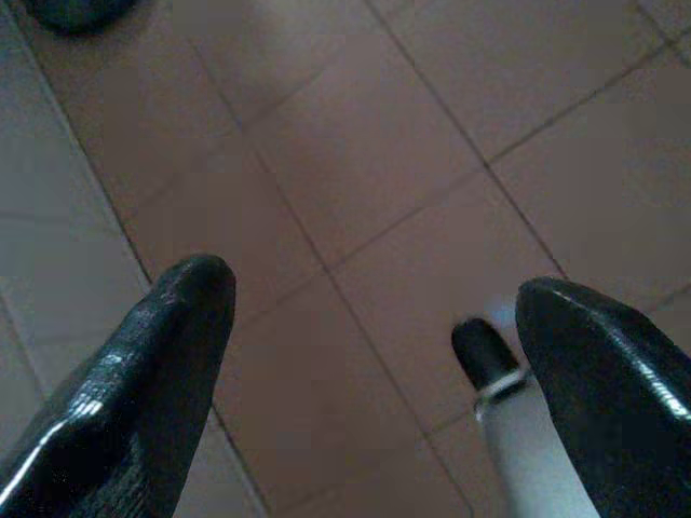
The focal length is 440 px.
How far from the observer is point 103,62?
880 millimetres

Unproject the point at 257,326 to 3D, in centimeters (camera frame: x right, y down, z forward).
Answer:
(-15.9, 12.1, 75.3)

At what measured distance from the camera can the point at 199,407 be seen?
8.0cm

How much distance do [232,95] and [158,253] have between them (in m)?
0.322

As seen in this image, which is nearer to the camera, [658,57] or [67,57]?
[658,57]

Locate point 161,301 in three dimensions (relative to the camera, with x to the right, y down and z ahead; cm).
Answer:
(-3.1, 0.8, 7.3)

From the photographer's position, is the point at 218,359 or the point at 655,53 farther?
the point at 655,53

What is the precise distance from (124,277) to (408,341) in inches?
19.42

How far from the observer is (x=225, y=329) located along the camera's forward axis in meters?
0.097

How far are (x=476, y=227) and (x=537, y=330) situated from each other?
596 mm

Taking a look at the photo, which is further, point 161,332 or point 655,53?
point 655,53

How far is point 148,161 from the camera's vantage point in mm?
835

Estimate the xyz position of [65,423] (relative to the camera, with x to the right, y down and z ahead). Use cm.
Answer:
(-3.5, 2.1, 5.4)

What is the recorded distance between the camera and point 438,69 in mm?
695

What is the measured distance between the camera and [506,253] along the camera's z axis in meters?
0.650

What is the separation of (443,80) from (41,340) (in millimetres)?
668

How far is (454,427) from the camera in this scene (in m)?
0.653

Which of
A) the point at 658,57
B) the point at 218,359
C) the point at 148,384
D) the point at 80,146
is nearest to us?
the point at 148,384

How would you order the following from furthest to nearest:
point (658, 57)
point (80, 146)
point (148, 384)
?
point (80, 146) → point (658, 57) → point (148, 384)

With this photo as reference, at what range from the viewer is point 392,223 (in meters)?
0.702

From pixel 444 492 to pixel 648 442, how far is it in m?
0.684

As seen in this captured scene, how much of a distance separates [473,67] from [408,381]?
1.641 ft

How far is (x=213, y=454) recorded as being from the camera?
0.695 meters
